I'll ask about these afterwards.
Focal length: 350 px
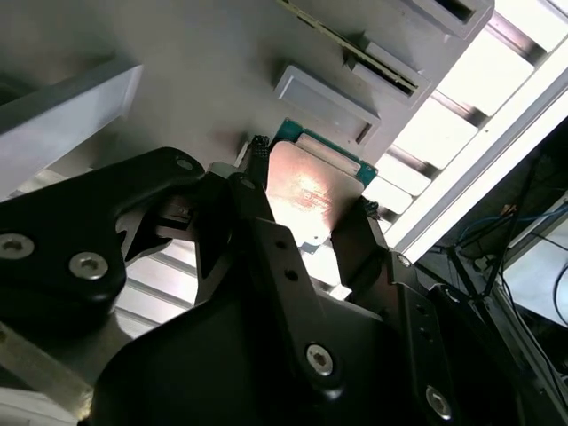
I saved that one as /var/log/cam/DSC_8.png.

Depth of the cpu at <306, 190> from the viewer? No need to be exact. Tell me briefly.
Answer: Estimated at 6 in.
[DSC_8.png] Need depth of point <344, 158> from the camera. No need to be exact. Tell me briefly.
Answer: It's roughly 6 in from the lens.
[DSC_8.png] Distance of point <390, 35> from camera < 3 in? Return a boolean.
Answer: false
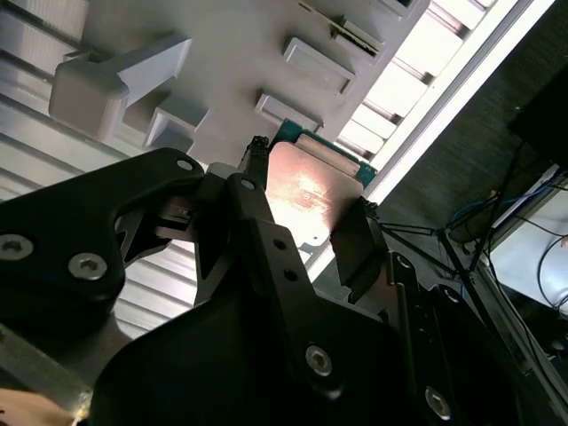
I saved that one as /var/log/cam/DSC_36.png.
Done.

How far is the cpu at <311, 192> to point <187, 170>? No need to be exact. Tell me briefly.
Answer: My estimate is 2 in.
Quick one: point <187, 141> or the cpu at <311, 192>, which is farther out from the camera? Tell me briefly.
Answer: Point <187, 141>, it's more distant.
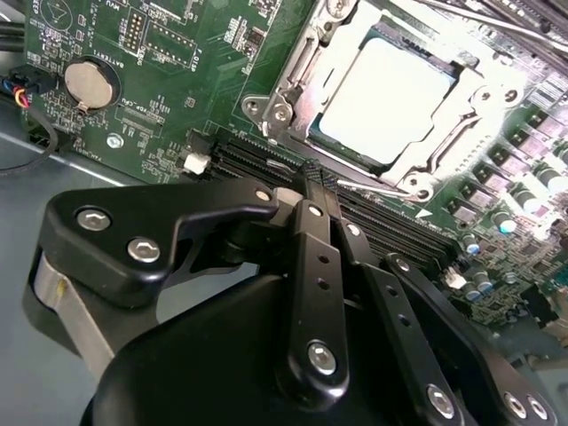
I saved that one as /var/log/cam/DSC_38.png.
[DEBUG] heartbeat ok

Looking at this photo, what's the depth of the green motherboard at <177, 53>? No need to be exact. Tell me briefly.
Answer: 6 in.
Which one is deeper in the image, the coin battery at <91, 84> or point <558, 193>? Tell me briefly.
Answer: It's point <558, 193>.
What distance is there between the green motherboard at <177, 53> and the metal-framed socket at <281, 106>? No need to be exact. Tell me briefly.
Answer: Roughly 2 in.
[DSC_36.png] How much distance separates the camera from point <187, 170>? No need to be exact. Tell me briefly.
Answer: Somewhere near 4 in.
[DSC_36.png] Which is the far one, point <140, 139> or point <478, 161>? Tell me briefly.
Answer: The more distant is point <478, 161>.
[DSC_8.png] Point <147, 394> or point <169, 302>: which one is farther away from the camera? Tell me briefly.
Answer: That would be point <169, 302>.
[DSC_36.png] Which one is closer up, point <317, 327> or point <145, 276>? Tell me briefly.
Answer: Point <317, 327> is closer to the camera.
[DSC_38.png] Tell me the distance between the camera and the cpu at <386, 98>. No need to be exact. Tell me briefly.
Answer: Depth: 6 in.
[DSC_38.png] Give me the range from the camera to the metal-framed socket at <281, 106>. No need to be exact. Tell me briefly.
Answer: 6 in, roughly.
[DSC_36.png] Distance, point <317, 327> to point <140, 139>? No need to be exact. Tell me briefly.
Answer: The distance is about 12 in.
